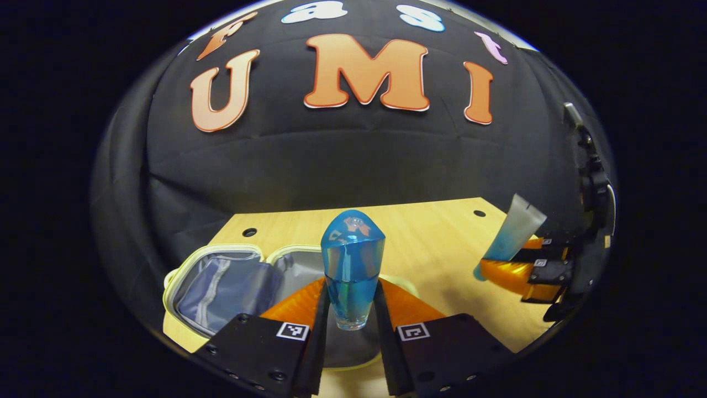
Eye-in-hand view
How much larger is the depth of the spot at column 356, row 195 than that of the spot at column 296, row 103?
Around 22.4 centimetres deeper.
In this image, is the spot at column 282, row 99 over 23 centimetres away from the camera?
yep
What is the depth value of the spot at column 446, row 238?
Around 49.0 centimetres.
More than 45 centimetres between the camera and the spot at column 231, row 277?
nope
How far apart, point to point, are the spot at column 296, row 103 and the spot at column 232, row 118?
Looks like 22.6 centimetres.
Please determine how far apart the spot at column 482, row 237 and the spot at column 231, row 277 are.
My estimate is 73.6 centimetres.
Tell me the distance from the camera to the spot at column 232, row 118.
That's 41.9 centimetres.
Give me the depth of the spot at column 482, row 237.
Roughly 46.9 centimetres.
